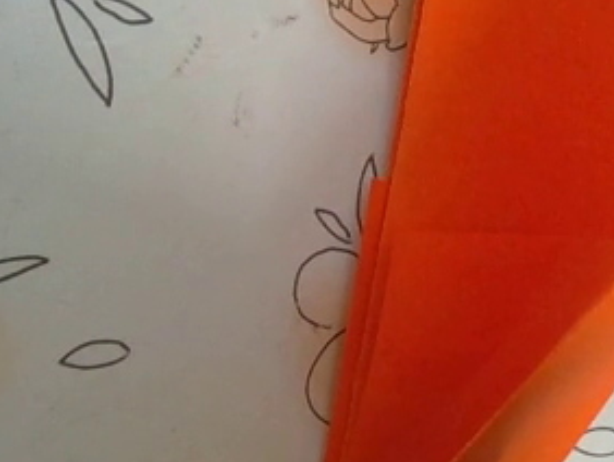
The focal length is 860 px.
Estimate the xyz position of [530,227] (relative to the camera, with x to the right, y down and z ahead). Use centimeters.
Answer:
(2.4, 0.0, 9.1)

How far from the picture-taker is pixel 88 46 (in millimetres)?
77

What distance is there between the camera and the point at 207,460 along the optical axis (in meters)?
0.087

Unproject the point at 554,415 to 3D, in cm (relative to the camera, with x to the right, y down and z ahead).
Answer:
(3.0, 2.2, 10.1)

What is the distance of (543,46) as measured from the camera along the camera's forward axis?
90 mm

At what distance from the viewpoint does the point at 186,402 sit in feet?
0.279

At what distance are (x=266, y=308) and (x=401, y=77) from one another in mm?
29

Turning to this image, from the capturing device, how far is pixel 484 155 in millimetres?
91

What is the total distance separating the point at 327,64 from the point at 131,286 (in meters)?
0.030

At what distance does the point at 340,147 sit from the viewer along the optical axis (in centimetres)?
9.0

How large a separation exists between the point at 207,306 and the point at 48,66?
27 mm

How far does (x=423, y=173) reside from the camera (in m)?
0.092

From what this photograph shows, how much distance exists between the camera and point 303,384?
0.091 meters

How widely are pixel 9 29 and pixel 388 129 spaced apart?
39 mm

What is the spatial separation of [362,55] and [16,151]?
3.6 centimetres

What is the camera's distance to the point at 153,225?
3.22 inches

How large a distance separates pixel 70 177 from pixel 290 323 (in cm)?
2.7

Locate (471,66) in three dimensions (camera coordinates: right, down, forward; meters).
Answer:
(0.018, -0.018, 0.091)
